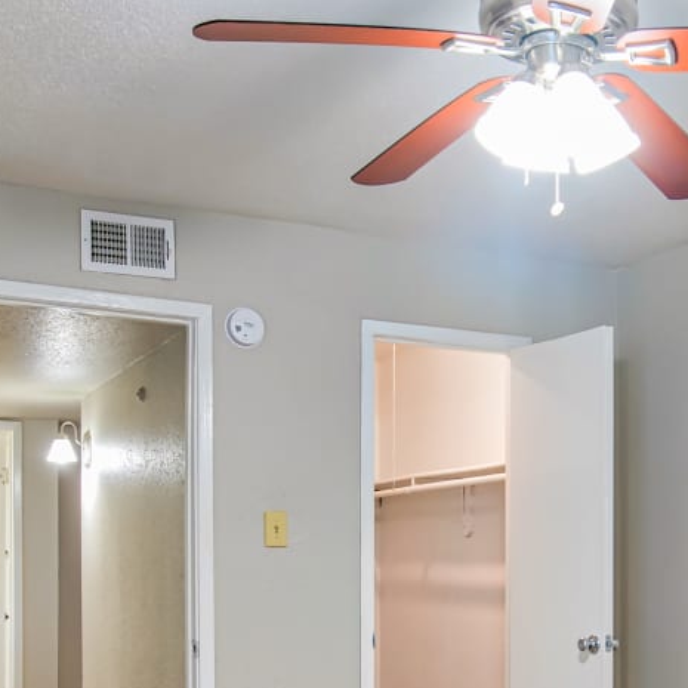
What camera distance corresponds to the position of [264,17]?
7.86 ft

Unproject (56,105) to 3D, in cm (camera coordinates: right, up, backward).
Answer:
(-71, 58, -279)

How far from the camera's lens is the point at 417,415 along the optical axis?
540 centimetres

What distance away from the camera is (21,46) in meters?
2.48

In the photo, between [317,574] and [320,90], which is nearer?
[320,90]

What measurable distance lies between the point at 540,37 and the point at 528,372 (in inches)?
83.0

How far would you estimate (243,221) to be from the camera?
12.0ft

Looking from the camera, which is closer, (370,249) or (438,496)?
(370,249)

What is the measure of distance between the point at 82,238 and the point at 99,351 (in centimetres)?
134

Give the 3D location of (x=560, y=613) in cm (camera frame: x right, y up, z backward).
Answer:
(75, -93, -363)

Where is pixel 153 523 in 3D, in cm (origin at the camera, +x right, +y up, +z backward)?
(-78, -73, -434)

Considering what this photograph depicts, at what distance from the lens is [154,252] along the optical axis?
351 centimetres

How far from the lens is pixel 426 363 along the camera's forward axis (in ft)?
17.6

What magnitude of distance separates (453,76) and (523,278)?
5.36 feet

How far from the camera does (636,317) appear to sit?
4.21m

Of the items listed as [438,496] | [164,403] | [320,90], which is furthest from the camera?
[438,496]

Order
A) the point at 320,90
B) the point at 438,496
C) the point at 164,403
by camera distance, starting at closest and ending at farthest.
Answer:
the point at 320,90 < the point at 164,403 < the point at 438,496

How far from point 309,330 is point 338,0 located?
1.54m

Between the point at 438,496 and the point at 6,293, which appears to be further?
the point at 438,496

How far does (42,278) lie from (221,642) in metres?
1.27

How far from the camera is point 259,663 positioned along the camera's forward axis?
3.42 m

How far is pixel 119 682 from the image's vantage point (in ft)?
15.3

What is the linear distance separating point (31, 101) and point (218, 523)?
140 centimetres
